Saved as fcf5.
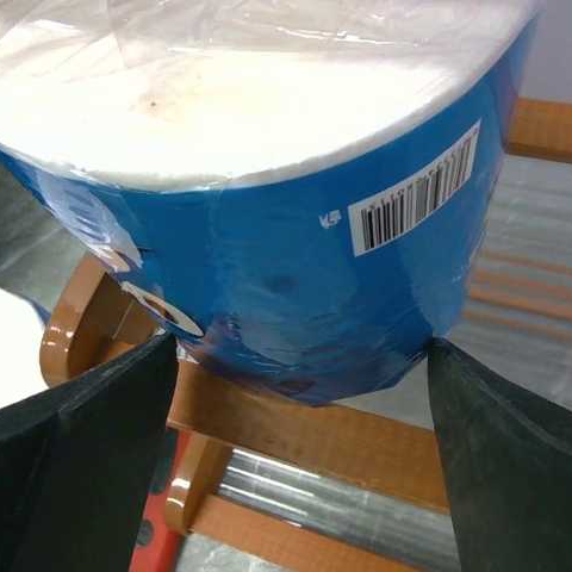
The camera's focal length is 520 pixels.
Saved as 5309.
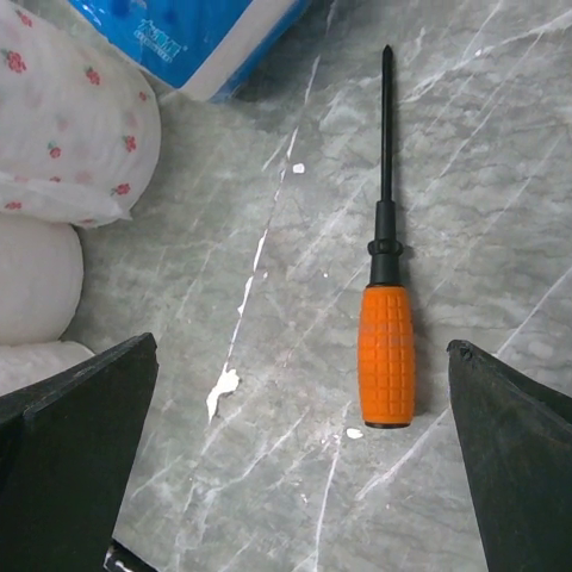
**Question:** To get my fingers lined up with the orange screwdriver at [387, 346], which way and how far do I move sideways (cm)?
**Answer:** 3.7 cm to the right

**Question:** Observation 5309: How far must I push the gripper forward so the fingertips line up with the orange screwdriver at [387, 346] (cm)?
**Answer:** approx. 4.6 cm

